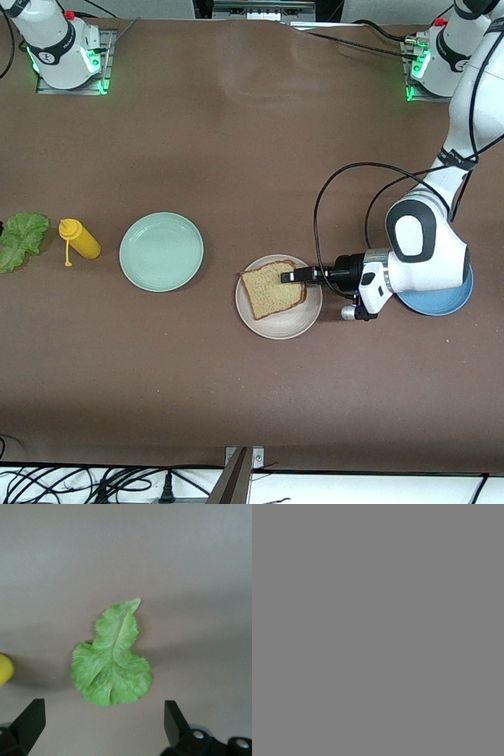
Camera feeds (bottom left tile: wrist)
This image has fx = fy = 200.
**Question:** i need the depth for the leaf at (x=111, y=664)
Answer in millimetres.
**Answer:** Maybe 291 mm.

